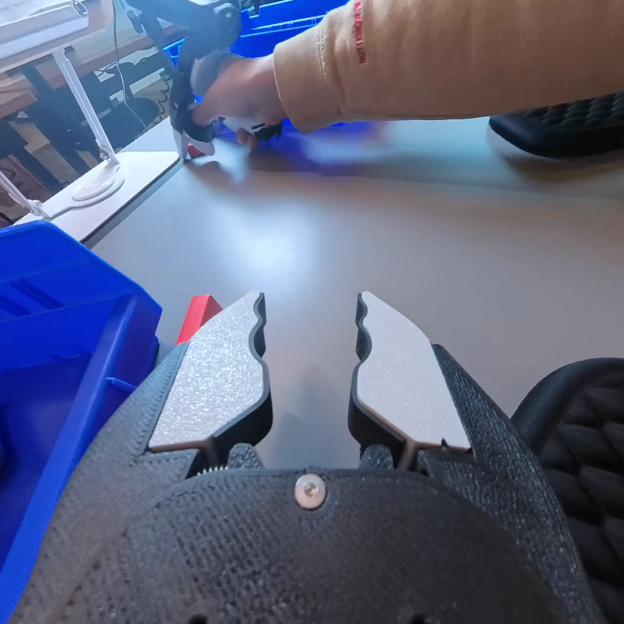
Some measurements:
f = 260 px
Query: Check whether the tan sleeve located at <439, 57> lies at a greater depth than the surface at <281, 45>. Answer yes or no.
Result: No
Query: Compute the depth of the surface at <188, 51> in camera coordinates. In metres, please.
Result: 0.279 metres
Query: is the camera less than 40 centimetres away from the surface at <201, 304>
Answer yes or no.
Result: Yes
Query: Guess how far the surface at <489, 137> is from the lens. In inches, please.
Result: 11.1 inches
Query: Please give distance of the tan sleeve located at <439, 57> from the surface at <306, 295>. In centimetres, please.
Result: 20.7 centimetres
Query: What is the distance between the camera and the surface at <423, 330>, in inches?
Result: 6.7 inches
